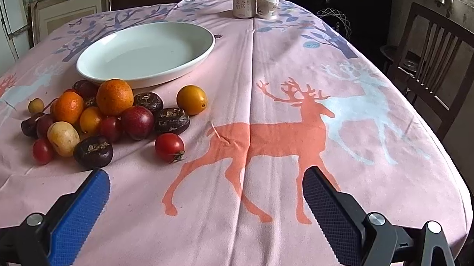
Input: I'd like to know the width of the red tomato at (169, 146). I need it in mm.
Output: It's about 30 mm across.
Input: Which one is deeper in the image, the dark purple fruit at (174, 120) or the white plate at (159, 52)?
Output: It would be the white plate.
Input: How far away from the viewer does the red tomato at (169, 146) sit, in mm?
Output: The red tomato at (169, 146) sits about 233 mm away.
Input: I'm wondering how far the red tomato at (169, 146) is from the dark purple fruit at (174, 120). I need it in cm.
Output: approx 3.9 cm
